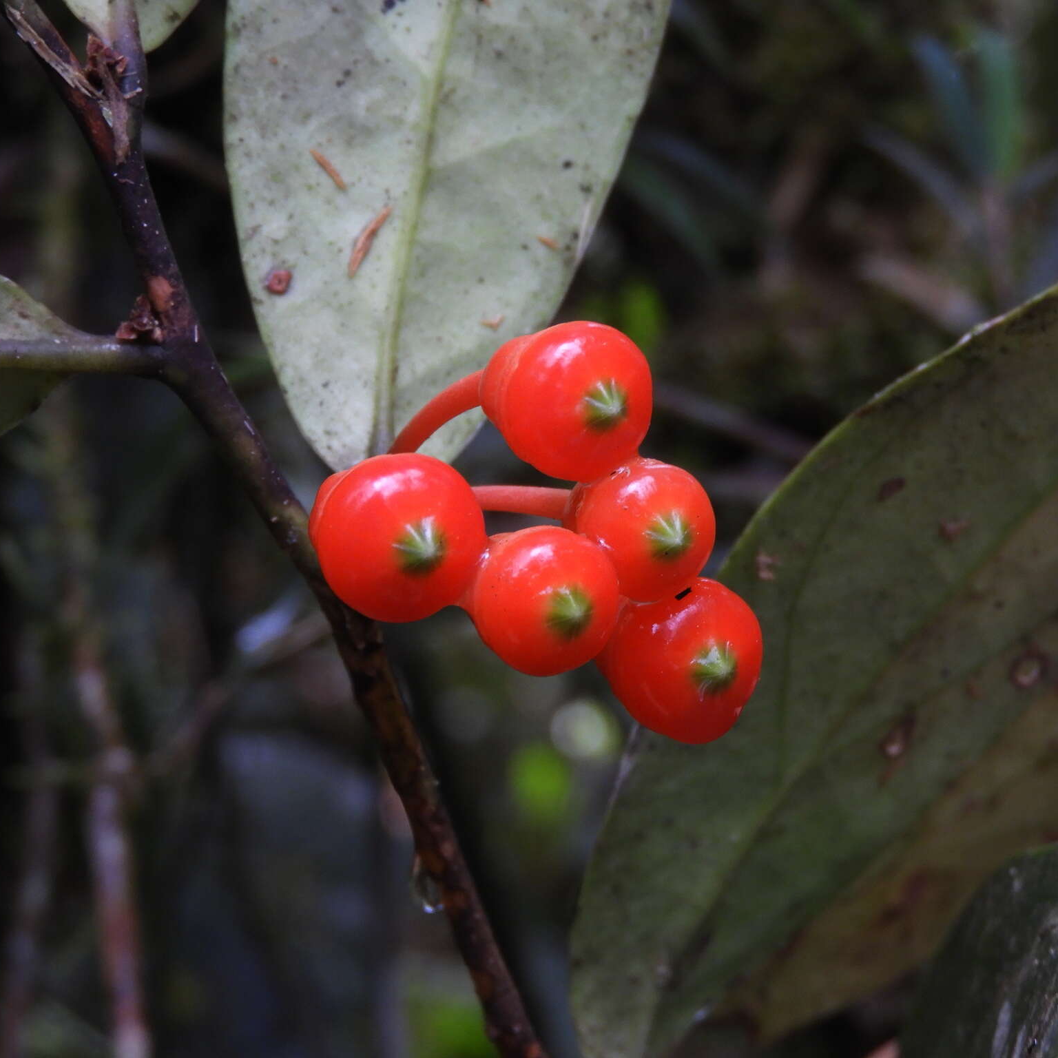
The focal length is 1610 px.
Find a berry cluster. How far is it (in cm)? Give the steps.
Position in the image: (568, 563)
Edges: (399, 436), (758, 669)
Span in pixels = √((758 - 399)² + (669 - 436)²) = 428 px
True span ≈ 2.3 cm
Depth = focal length · true span / span in pixels = 1610 · 2.3 / 428 = 8.7 cm
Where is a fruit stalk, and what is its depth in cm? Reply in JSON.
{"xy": [523, 500], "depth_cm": 9.2}
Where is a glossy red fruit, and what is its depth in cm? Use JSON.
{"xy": [397, 535], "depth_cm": 8.4}
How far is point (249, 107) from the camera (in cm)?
10.0
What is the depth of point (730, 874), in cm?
11.6
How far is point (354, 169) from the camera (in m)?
0.101
